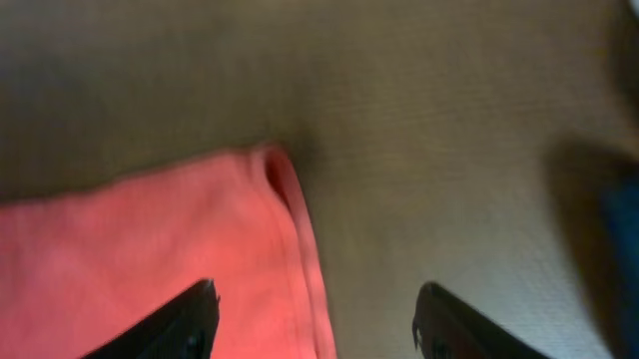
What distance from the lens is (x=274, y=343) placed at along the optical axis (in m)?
0.171

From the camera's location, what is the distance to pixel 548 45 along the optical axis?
151 millimetres

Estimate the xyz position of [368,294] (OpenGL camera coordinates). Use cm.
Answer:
(2.6, -5.9, -16.3)

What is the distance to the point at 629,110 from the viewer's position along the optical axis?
0.469 feet

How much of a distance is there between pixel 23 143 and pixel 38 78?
0.044 m

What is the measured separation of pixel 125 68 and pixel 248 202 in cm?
11.6

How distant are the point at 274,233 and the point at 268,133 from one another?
0.179 feet

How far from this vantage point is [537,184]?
14.9 cm

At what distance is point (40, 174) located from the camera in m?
0.207

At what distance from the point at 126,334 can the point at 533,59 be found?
18.7cm

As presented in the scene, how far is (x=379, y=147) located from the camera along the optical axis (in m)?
0.164

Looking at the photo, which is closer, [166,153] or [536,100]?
[536,100]

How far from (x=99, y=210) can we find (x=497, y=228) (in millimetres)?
222

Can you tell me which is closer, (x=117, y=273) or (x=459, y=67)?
(x=459, y=67)

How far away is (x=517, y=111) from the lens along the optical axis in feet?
0.499

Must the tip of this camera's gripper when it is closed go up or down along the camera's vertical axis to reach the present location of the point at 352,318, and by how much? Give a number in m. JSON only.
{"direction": "down", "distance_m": 0.036}

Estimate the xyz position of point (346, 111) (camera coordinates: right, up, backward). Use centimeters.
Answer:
(1.6, 3.5, -16.8)

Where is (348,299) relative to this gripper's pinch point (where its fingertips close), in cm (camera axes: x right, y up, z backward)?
(1.7, -2.7, -7.0)

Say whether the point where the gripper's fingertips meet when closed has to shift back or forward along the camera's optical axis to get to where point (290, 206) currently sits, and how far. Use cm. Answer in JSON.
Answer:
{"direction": "forward", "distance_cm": 7.5}

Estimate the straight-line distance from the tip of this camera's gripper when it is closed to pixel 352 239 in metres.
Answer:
0.073

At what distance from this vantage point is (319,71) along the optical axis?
0.565ft

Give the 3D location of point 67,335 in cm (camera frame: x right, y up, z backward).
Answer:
(-15.3, -9.7, -19.7)

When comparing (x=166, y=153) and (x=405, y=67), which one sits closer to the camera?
(x=405, y=67)

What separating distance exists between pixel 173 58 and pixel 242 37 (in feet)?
0.145

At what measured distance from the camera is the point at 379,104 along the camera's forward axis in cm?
16.5
